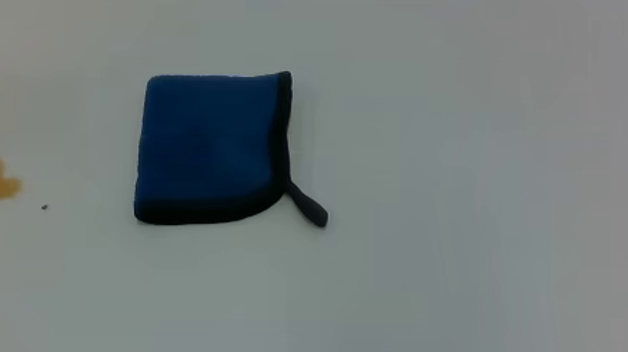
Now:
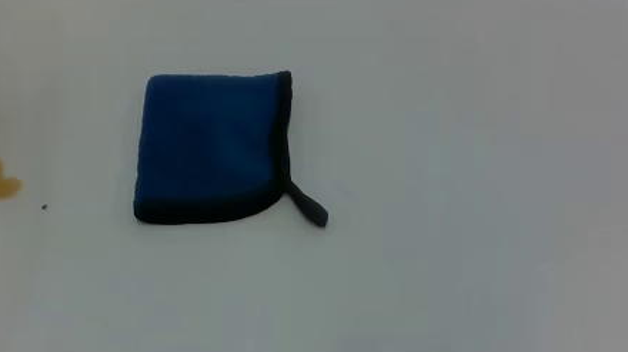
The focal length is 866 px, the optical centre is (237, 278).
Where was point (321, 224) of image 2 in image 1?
[322, 225]
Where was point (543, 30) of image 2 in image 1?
[542, 32]
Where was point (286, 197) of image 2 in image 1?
[286, 197]
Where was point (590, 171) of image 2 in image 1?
[589, 173]
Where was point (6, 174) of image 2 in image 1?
[6, 174]
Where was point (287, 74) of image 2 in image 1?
[287, 75]
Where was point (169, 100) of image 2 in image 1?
[169, 100]
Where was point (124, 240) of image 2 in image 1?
[124, 240]
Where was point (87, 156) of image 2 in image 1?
[87, 156]
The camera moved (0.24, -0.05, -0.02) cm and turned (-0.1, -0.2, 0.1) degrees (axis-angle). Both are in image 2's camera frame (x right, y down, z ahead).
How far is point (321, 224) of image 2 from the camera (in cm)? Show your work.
Match in image 1: (322, 225)
Lens distortion: small
Corrected for the turn = (322, 225) rotated by (0.1, 0.2, -0.1) degrees = (325, 223)
Disparity in x = 325 − 321 = 4 px, too small to triangulate
Depth by eye ≈ 57.6 cm
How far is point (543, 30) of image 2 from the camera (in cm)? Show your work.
Match in image 1: (542, 32)
Lens distortion: small
Corrected for the turn = (542, 32) rotated by (0.1, 0.2, -0.1) degrees = (545, 30)
Disparity in x = 545 − 543 = 2 px, too small to triangulate
Depth by eye ≈ 65.7 cm
